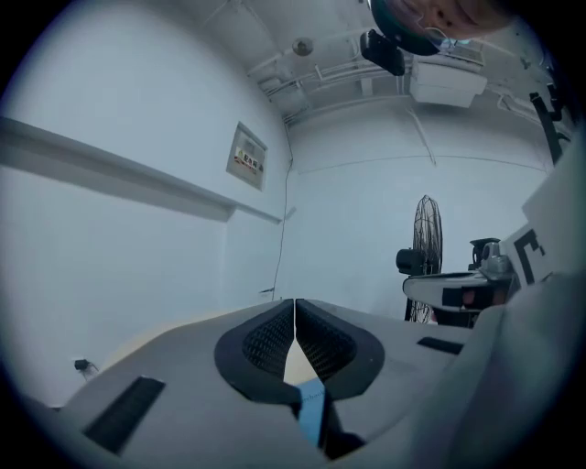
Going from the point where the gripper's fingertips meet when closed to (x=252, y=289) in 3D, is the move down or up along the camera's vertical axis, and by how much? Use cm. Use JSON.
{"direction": "down", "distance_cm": 53.7}

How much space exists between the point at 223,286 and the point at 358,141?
2346mm

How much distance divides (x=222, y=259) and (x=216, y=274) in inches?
5.37

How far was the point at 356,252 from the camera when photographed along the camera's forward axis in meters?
1.460

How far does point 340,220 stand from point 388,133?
142.5 cm

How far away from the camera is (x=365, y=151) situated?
5.084 ft

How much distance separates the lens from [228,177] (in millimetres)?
1019

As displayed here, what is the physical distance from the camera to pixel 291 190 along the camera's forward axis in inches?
74.51

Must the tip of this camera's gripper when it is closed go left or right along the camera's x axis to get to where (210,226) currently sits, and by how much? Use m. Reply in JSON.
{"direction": "left", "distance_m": 0.706}

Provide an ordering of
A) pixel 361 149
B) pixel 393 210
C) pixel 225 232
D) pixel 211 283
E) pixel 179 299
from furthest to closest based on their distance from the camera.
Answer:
pixel 361 149 > pixel 393 210 > pixel 225 232 > pixel 211 283 > pixel 179 299

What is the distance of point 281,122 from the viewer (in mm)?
1867

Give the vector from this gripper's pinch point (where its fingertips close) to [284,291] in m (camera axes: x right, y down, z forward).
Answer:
(-0.153, 0.748, 1.652)

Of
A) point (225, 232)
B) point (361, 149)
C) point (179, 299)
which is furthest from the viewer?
point (361, 149)

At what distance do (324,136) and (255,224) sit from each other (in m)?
1.673

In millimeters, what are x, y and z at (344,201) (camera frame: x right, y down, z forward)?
(599, -363, 1597)

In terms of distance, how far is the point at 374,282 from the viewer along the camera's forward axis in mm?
1328

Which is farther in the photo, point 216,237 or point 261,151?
point 261,151

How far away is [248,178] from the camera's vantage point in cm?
129.2

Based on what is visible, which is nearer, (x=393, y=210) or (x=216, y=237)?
(x=216, y=237)

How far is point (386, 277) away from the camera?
4.192 ft

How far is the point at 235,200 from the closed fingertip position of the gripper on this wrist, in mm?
1152

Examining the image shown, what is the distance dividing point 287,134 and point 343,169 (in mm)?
1192

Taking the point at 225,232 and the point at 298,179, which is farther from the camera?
the point at 298,179

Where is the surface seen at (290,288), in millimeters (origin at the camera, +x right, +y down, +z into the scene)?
(-57, 735, 1733)

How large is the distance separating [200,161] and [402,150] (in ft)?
7.078

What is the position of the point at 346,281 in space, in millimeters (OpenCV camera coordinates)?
(579, 561, 1456)

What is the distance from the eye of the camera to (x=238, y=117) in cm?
107.0
